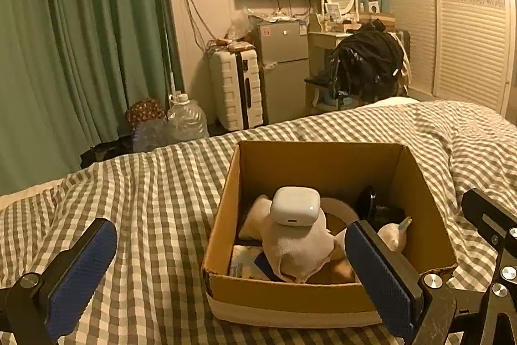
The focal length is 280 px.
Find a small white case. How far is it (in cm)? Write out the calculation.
Position in the image: (295, 205)
Edge pixels: (271, 204), (320, 208)
Span in the image = √((320 - 271)² + (208 - 204)²) = 49 px
True span ≈ 4.7 cm
Distance = focal length × true span / span in the image = 280 × 4.7 / 49 = 26.9 cm
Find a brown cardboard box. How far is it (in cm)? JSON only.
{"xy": [338, 170], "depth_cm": 33.6}
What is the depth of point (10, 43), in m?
0.976
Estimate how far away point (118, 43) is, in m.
2.039
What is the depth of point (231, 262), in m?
0.290
